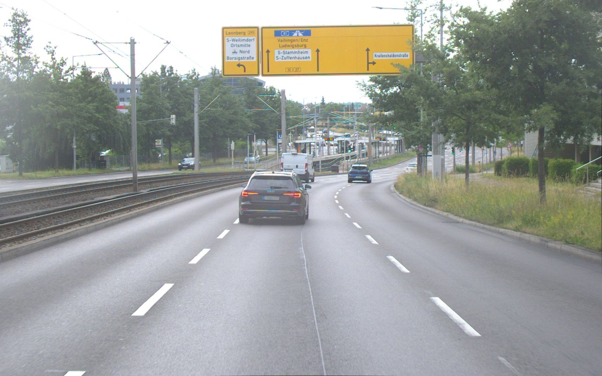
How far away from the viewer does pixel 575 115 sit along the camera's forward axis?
87.8ft

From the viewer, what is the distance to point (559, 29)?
1090 inches

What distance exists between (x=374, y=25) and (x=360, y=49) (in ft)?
4.62

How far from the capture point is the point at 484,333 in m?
10.1

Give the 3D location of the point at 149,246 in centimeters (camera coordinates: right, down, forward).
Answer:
(-280, 116, 2013)

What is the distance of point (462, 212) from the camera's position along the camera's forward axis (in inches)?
1359

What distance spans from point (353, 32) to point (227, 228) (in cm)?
3129

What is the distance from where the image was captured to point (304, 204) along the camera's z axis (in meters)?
27.5

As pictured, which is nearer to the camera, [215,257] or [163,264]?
[163,264]

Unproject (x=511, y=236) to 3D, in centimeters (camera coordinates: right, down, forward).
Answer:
(490, 120, 2481)

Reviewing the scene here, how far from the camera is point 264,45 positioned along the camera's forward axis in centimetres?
5603

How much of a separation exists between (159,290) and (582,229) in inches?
426

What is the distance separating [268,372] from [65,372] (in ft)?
4.95

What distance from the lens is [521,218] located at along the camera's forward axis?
86.9ft

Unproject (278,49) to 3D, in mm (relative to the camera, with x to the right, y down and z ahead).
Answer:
(-1044, -6983, 56009)

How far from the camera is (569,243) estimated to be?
65.7 feet

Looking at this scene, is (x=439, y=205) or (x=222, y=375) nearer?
(x=222, y=375)

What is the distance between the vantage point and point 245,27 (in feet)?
184

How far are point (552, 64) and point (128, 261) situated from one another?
13581 millimetres

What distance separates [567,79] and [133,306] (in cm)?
1810

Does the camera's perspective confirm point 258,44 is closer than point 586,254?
No

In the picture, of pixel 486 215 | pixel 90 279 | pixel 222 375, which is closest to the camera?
pixel 222 375

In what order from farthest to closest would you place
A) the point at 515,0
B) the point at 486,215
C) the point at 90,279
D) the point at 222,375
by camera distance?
1. the point at 486,215
2. the point at 515,0
3. the point at 90,279
4. the point at 222,375
